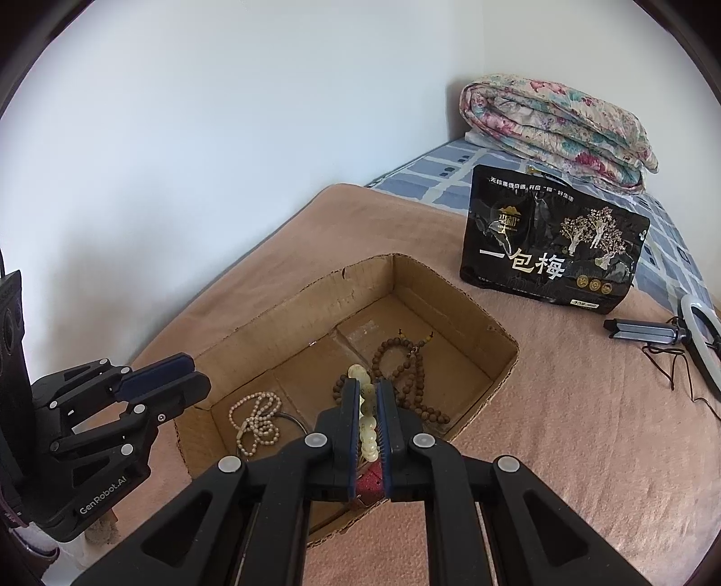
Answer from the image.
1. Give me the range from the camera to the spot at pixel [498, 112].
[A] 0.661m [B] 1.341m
A
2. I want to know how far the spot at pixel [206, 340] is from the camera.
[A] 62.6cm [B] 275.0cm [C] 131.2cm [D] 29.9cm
D
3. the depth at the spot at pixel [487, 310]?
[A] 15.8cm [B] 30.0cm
B
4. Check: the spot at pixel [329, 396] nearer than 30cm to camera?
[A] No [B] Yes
B
